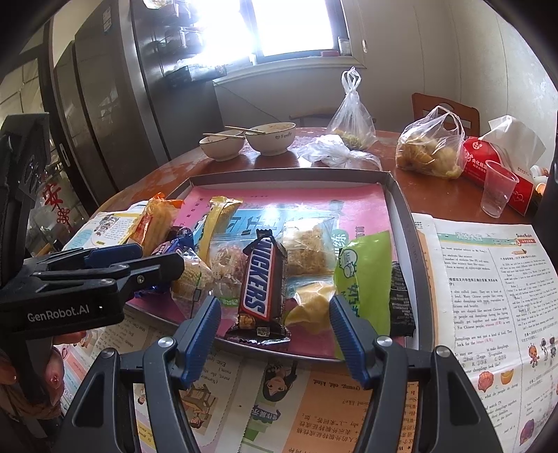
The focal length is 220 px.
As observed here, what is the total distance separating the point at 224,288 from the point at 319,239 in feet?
0.267

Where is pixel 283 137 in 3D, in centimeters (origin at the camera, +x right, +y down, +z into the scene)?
(1.4, -21.7, 39.8)

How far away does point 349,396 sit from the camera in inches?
4.29

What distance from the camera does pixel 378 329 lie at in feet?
0.334

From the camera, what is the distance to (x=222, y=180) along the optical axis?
30.8 cm

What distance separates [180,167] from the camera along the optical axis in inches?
20.22

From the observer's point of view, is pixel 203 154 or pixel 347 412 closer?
pixel 347 412

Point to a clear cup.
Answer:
(496, 188)

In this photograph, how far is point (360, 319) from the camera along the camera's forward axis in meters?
0.089

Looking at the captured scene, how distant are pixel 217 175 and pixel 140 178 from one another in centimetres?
86.4

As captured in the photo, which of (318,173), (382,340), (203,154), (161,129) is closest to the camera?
(382,340)

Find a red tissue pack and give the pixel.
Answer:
(474, 155)

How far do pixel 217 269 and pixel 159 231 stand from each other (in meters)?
0.102

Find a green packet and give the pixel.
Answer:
(362,275)

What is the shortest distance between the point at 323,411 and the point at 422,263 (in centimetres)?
12.5

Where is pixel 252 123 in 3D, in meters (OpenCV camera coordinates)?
(-0.156, -0.769, 1.206)

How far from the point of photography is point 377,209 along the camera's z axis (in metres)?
0.220

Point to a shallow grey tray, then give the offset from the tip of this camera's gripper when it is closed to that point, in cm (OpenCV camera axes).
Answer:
(401, 202), offset (12.9, -8.0, 6.5)

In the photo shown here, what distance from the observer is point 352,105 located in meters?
0.357

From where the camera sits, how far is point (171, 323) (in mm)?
127

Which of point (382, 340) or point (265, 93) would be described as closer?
point (382, 340)
